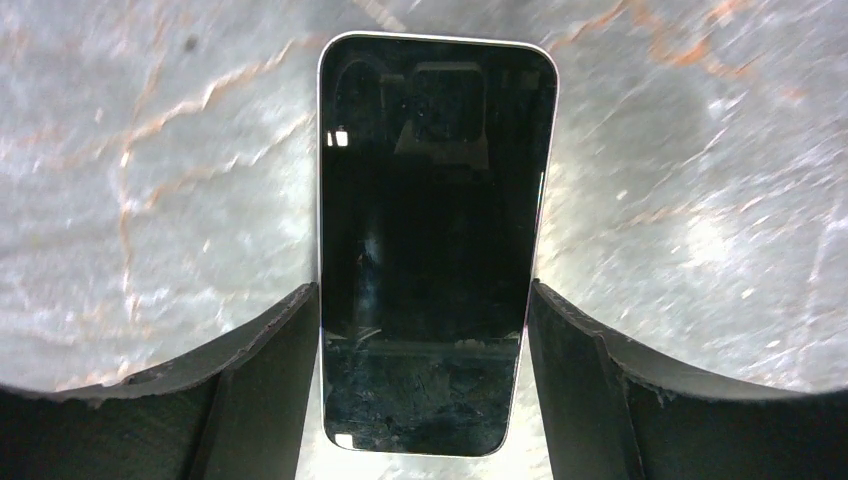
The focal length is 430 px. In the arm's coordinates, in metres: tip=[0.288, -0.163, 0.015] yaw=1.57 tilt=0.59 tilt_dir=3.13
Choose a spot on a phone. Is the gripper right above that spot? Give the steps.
Phone: pixel (437, 104)
Spot straight below the gripper: (425, 294)
Gap right in the image ≈ 0.004 m
Gap up in the image ≈ 0.063 m
Image right, in the arm's axes = (cos(yaw), sin(yaw)) = (cos(1.57), sin(1.57)) = (0.001, 1.000)
Image up, in the arm's axes = (-sin(yaw), cos(yaw)) = (-1.000, 0.001)
Move = gap right × image right + gap up × image up = 0.004 × (0.001, 1.000) + 0.063 × (-1.000, 0.001) = (-0.063, 0.004) m
New position = tip + move = (0.288, -0.163) + (-0.063, 0.004) = (0.225, -0.159) m
Distance to move = √((-0.063)² + 0.004²) = 0.063 m
Lined up (within 0.02 m)? 0.063 ≥ 0.02, so no
